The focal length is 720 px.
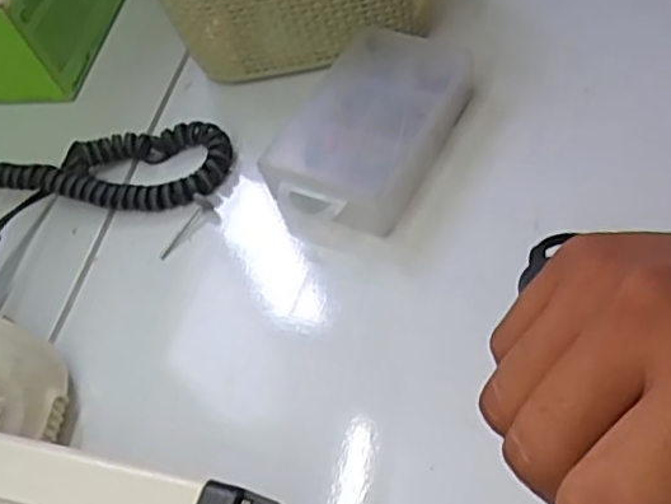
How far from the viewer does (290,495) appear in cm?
30.8

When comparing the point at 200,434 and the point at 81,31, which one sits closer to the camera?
the point at 200,434

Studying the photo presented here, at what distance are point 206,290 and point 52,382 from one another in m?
0.080

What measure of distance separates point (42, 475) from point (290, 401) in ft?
0.381

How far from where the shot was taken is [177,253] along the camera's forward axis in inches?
15.32

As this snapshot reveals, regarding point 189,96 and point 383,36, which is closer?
point 383,36

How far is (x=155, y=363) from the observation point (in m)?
0.357

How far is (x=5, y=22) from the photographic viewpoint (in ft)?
1.403

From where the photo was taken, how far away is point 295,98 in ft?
1.555

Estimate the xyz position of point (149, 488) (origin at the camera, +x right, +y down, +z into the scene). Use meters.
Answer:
(-0.056, 0.072, 0.227)

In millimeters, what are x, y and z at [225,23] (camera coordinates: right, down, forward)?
(-61, -129, 410)

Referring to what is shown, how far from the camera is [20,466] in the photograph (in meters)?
0.241

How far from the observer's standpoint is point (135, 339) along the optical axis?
365 mm

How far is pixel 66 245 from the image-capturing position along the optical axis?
0.412 metres

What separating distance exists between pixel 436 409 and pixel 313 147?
151 millimetres

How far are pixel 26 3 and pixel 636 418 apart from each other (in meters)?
0.410

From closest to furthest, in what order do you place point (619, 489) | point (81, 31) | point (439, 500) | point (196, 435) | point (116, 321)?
1. point (619, 489)
2. point (439, 500)
3. point (196, 435)
4. point (116, 321)
5. point (81, 31)

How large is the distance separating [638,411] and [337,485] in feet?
0.563

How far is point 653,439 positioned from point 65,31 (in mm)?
428

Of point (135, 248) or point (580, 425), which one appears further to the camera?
point (135, 248)

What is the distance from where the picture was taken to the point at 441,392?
310 millimetres

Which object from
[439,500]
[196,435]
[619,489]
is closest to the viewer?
[619,489]

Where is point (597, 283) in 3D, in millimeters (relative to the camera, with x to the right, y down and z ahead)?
(71, 8, 188)
